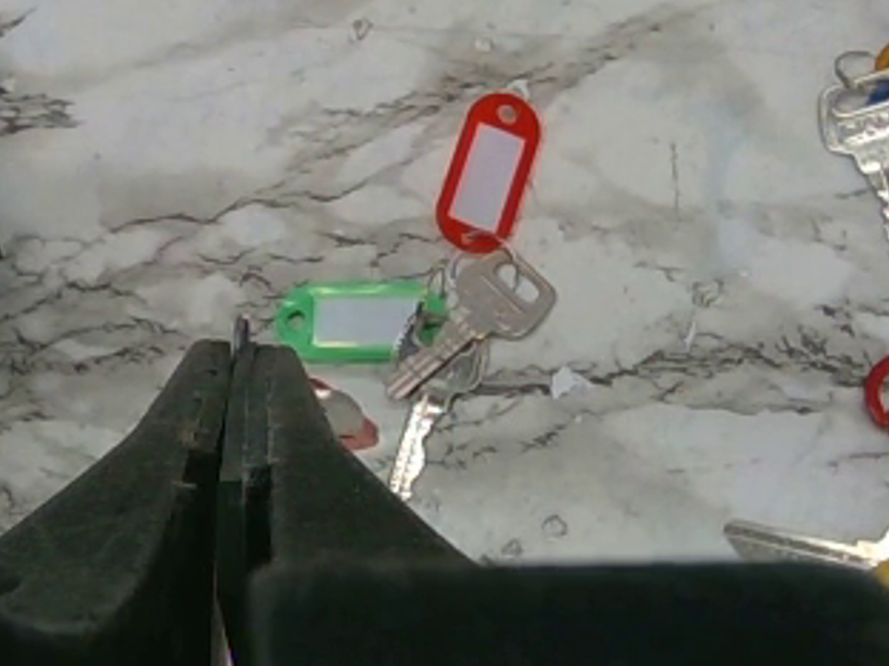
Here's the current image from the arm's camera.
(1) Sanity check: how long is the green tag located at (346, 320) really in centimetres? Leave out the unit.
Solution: 4.8
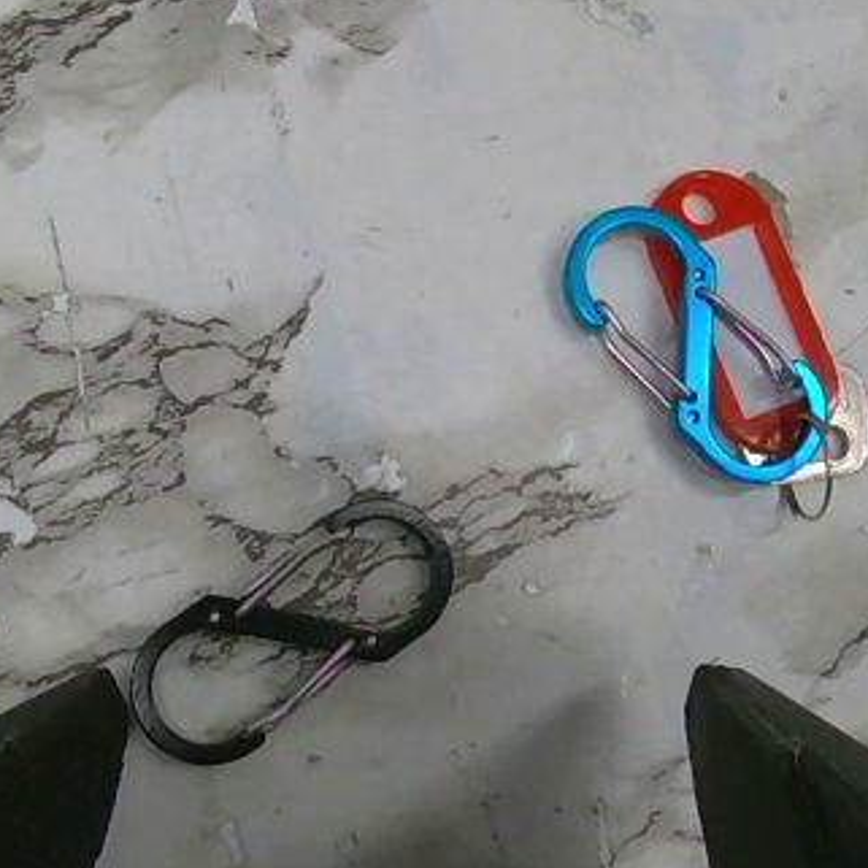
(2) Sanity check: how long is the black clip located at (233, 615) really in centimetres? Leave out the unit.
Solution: 5.2
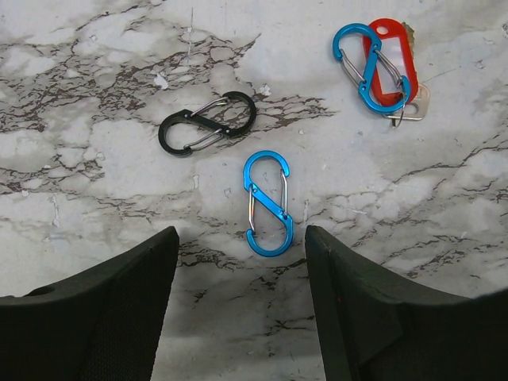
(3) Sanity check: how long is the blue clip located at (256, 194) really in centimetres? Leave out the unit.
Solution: 5.1
